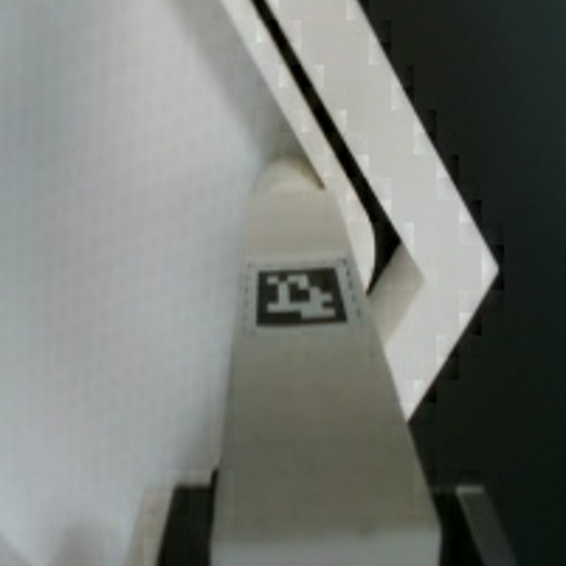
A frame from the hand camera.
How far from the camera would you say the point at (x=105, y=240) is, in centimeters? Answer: 18.6 cm
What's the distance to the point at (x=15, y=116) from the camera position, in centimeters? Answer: 17.5 cm
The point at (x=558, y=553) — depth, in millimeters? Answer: 227 mm
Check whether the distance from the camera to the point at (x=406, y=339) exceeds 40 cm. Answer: No
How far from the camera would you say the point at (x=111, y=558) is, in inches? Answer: 8.4 in
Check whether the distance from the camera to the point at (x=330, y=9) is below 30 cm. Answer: Yes
